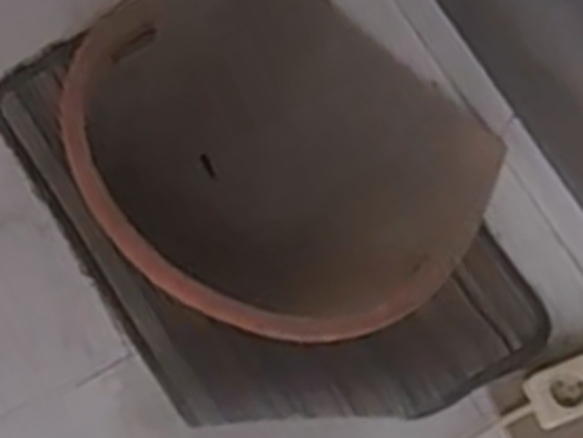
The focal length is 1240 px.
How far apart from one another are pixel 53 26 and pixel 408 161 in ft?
1.422

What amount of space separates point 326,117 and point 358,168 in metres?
0.065

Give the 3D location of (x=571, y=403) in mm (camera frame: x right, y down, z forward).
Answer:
(283, 186, 1284)

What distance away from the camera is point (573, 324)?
133.3 cm

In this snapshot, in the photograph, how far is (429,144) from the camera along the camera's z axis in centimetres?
132.0

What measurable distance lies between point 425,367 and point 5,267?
46.7 cm

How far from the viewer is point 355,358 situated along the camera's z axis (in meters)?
1.308

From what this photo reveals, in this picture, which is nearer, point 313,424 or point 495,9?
point 495,9

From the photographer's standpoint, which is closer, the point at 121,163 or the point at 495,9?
the point at 495,9

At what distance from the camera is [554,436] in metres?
1.291

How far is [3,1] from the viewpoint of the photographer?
1.405 metres

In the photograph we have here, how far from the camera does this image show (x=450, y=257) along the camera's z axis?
127.8cm

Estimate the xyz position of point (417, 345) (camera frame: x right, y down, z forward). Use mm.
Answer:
(131, 132, 1308)

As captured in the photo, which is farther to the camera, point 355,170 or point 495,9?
point 355,170

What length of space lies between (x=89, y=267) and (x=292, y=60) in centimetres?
31.6

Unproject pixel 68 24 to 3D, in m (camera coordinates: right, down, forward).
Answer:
(-0.254, -0.222, 1.397)

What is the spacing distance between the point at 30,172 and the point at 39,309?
15.1cm

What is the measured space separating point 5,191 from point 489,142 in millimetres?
528

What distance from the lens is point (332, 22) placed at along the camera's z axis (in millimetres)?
1346

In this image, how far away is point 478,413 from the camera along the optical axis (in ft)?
4.246

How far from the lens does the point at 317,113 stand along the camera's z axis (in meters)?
1.346
